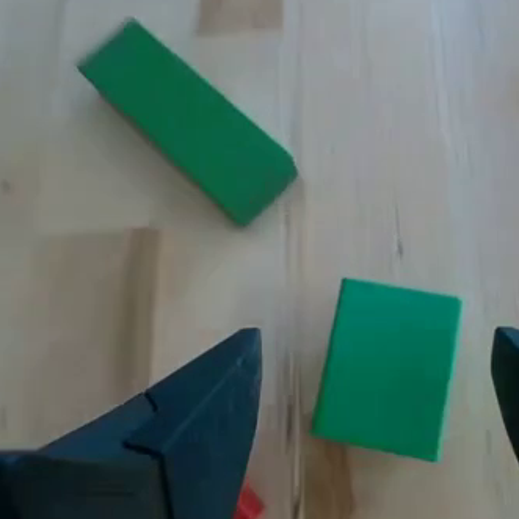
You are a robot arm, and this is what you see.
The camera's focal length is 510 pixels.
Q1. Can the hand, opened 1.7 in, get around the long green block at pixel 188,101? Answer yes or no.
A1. yes

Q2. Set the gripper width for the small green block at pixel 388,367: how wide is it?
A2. 1.2 in

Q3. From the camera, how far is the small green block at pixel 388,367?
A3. 4.7 in

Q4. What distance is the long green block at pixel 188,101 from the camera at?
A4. 6.1 in

